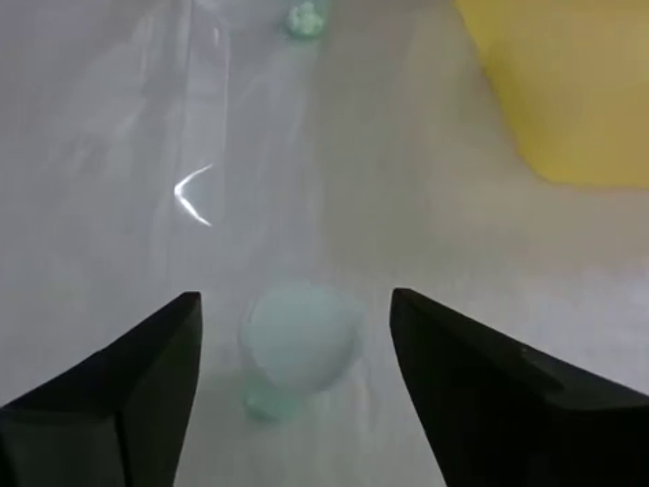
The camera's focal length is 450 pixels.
Q: From the fingertips, how would one move along the gripper's axes to arrive at the yellow bin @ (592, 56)?
(A) 0.11 meters to the right, 0.06 meters down, 0.09 meters forward
(B) 0.11 meters to the left, 0.06 meters down, 0.09 meters forward
(C) 0.11 meters to the right, 0.06 meters up, 0.09 meters forward
(D) 0.11 meters to the left, 0.06 meters up, 0.09 meters forward
A: C
